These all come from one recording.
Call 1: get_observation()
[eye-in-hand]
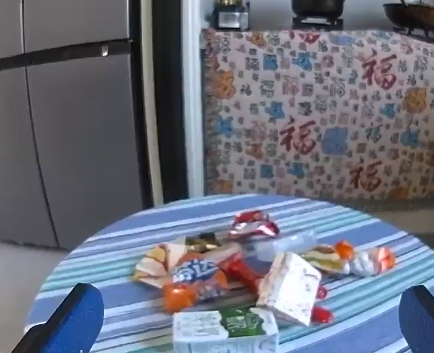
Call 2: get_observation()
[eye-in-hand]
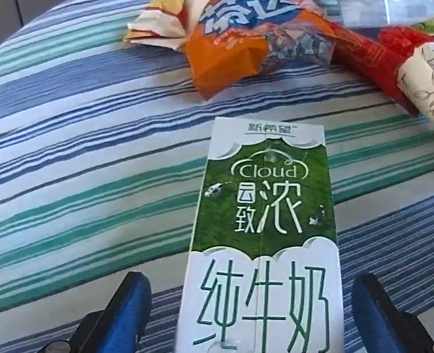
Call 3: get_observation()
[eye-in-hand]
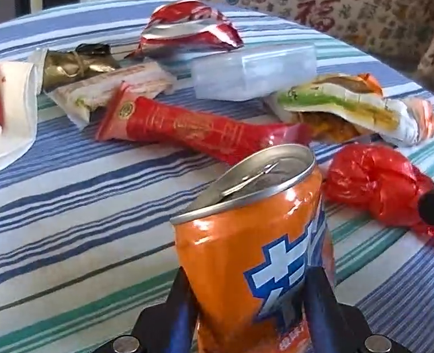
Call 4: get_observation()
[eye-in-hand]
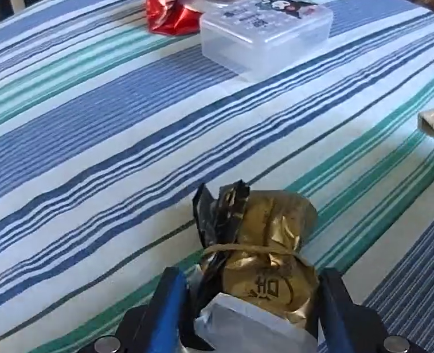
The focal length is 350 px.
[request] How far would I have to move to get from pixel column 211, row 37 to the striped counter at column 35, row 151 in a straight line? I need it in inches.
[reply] 5.4
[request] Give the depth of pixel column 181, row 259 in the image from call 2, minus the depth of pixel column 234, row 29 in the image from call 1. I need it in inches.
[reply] -38.1
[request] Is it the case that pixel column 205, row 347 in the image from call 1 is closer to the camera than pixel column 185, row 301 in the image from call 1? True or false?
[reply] true
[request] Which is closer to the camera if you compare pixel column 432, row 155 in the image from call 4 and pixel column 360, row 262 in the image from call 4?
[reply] pixel column 360, row 262 in the image from call 4
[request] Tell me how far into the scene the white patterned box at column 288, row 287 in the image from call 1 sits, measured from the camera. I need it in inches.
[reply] 16.1
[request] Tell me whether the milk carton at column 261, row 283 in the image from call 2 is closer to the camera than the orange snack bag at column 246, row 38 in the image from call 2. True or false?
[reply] true
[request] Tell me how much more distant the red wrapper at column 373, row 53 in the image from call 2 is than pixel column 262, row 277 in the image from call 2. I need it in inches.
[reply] 4.4
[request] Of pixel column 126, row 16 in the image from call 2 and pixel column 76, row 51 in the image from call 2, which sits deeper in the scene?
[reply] pixel column 126, row 16 in the image from call 2
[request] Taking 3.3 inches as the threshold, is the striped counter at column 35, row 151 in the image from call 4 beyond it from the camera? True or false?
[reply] true
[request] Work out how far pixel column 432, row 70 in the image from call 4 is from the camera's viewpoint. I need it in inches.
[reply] 9.8
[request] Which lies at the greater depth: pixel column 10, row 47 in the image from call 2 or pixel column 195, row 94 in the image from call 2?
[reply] pixel column 10, row 47 in the image from call 2
